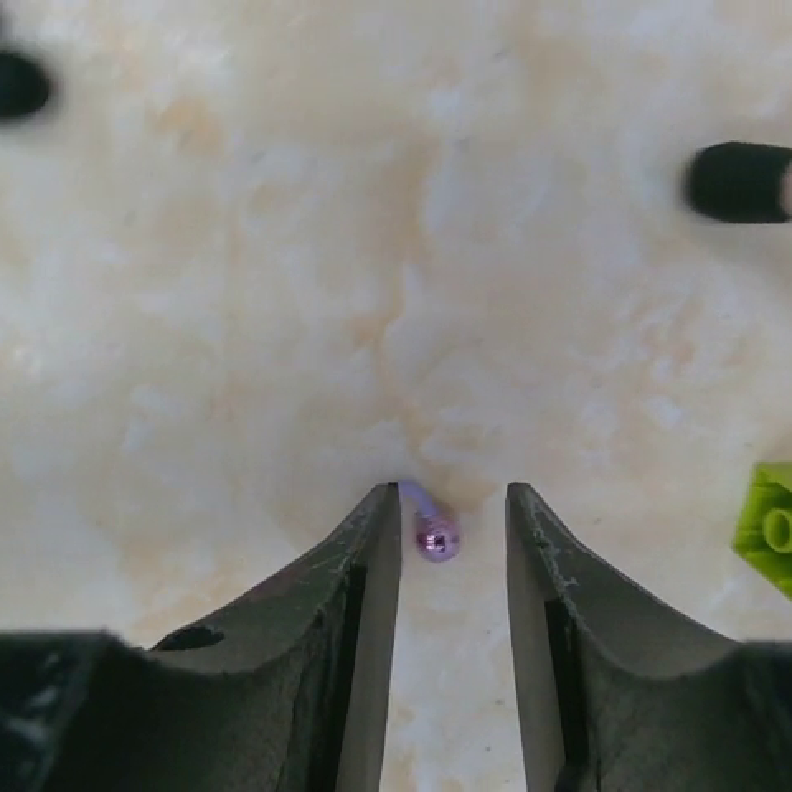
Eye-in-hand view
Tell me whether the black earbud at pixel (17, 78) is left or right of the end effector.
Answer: left
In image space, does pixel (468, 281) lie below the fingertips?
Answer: no
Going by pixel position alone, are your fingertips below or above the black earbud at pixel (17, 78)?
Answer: below
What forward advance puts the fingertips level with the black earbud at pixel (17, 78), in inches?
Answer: approx. 2.1 in
